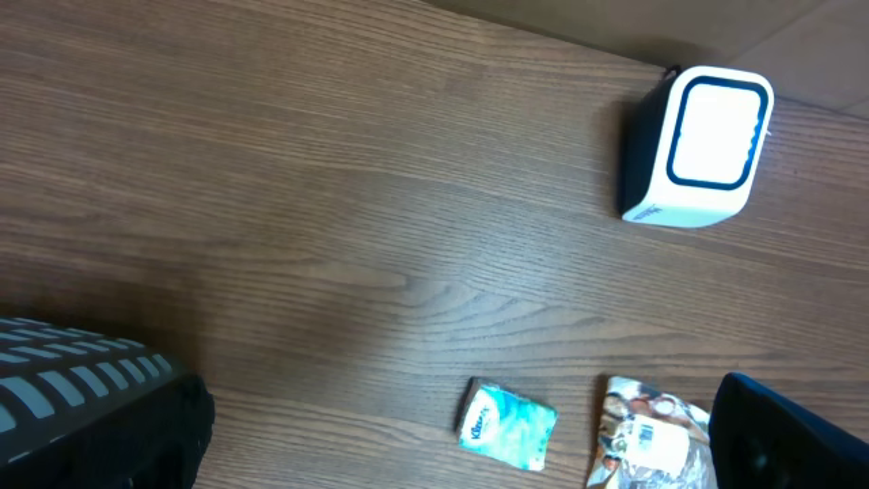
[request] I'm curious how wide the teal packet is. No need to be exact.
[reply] About 7 centimetres across.
